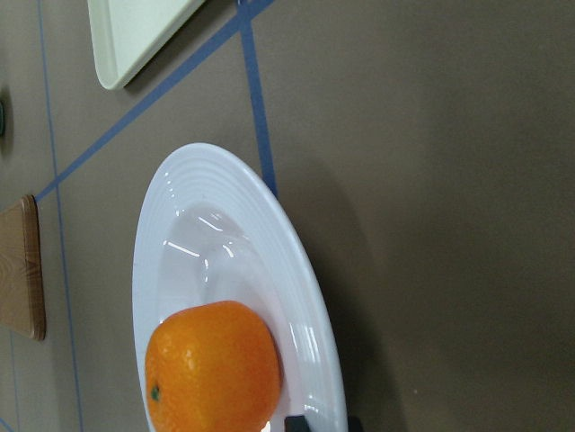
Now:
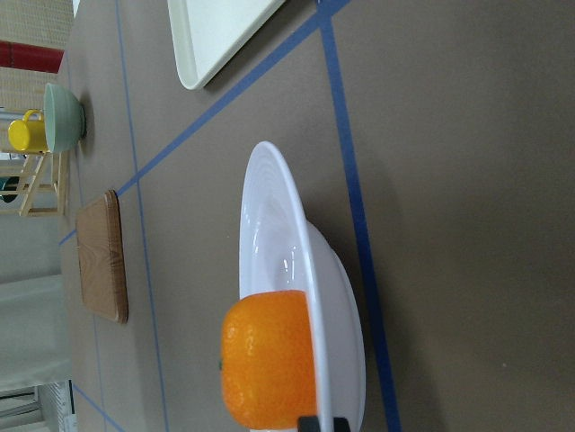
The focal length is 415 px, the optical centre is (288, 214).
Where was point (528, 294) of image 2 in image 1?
[436, 314]
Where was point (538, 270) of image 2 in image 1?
[445, 289]
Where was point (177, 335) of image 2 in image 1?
[96, 353]
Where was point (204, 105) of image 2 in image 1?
[125, 107]
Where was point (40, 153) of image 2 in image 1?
out of view
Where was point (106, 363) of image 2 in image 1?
[23, 383]
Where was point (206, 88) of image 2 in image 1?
[126, 89]
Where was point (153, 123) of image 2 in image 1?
[73, 124]
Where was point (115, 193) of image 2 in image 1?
[33, 198]
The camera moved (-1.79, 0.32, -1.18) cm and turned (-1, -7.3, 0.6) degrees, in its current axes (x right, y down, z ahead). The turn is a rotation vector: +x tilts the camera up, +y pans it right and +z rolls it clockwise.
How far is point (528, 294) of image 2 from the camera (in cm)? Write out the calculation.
Same point in image 1: (436, 314)
Lens distortion: small
With the camera's turn undone = (436, 314) rotated by (1, 7.3, -0.6) degrees = (499, 310)
Disparity in x = 499 - 528 = -29 px
Pixels from centre = 499 - 288 = 211 px
Depth = (focal length · move right - pixels from centre · move ahead) / disparity = (415 · (-1.79) - 211 · (-1.18)) / (-29) = (-742.85 - (-248.98)) / (-29) = -493.87 / (-29) = 17.0 cm
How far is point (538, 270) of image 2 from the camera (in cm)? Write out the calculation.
Same point in image 1: (445, 289)
Lens distortion: small
With the camera's turn undone = (445, 289) rotated by (1, 7.3, -0.6) degrees = (509, 284)
Disparity in x = 509 - 538 = -29 px
Pixels from centre = 509 - 288 = 221 px
Depth = (focal length · move right - pixels from centre · move ahead) / disparity = (415 · (-1.79) - 221 · (-1.18)) / (-29) = (-742.85 - (-260.78)) / (-29) = -482.07 / (-29) = 16.6 cm
